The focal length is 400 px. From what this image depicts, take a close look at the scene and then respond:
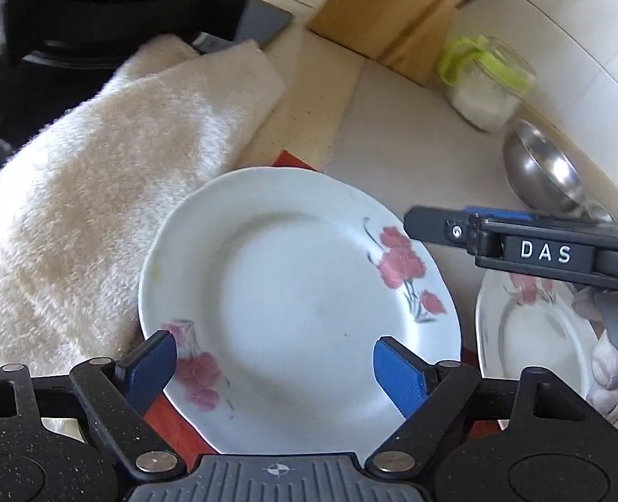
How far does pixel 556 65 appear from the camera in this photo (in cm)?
43.6

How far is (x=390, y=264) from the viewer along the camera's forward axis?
9.45 inches

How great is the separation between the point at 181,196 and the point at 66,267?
0.073m

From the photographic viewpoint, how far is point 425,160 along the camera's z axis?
0.350 m

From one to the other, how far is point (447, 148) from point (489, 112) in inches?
3.98

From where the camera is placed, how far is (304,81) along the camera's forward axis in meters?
0.344

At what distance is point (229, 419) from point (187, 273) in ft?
0.234

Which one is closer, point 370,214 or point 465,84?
point 370,214

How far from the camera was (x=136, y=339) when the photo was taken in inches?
6.40

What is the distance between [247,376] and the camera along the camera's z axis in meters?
0.173

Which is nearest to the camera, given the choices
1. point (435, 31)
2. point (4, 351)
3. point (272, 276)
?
point (4, 351)

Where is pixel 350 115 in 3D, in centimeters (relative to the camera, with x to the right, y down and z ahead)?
(3.8, -11.9, 34.0)

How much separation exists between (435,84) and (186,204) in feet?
1.312

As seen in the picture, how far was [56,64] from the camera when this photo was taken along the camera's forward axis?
0.742 feet

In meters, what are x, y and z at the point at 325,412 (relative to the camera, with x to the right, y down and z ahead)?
(0.009, 0.076, 0.179)

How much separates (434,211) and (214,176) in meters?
0.125

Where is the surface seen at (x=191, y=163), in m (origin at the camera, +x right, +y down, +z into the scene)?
(-0.067, -0.051, 0.221)

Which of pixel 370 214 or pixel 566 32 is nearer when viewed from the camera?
pixel 370 214

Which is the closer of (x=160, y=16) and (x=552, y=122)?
(x=160, y=16)

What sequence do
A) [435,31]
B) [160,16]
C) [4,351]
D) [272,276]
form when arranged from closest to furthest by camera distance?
[4,351] → [272,276] → [160,16] → [435,31]

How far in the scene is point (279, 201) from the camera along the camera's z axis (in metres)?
0.230

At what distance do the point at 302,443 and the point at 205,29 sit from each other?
0.305 m

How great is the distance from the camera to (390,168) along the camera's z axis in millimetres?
318
